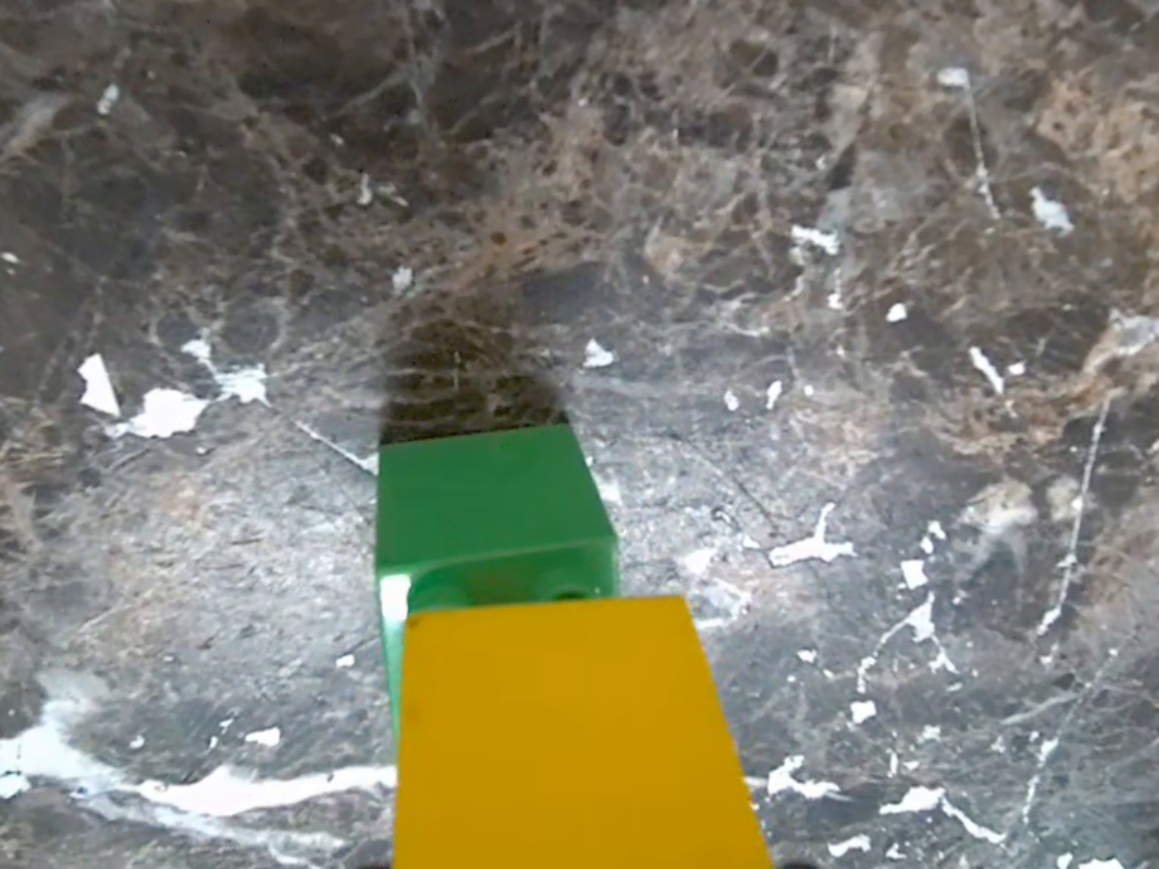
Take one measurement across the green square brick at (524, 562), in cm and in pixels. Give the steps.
True span: about 3.1 cm
Opposite edges: (377, 580), (617, 552)
Span in the image = sqrt((617 - 377)^2 + (580 - 552)^2) = 242 px
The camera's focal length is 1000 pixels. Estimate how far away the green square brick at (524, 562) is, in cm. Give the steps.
Distance from the camera = focal length * true span / span in the image = 1000 * 3.1 / 242 = 12.8 cm
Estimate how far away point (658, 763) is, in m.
0.092
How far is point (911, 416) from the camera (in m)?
0.177
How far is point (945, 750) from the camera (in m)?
0.200
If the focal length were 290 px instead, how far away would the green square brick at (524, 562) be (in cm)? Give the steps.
Distance from the camera = focal length * true span / span in the image = 290 * 3.1 / 242 = 3.7 cm
